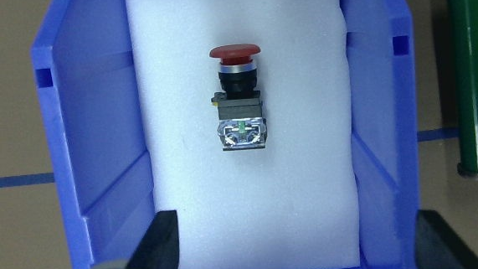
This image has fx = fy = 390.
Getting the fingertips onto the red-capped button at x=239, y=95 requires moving 3.5 centimeters left, 3.1 centimeters up and 12.6 centimeters forward.
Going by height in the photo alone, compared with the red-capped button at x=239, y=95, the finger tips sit lower.
